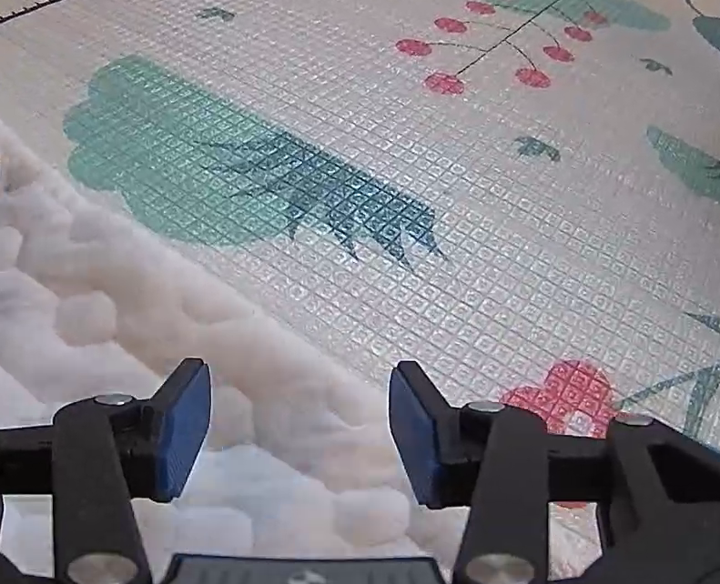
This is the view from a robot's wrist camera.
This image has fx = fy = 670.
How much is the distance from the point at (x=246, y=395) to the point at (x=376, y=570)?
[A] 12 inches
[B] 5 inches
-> B
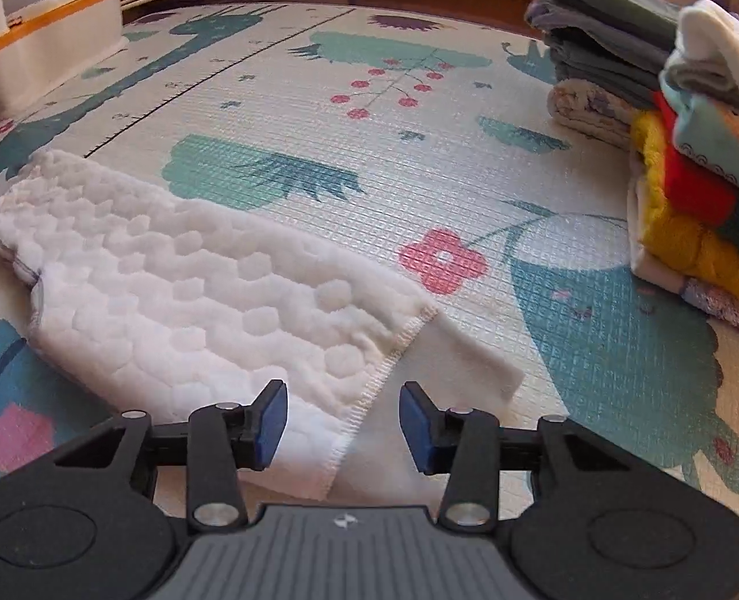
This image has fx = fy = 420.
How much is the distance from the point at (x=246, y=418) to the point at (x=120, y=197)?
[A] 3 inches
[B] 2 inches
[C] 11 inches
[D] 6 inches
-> C
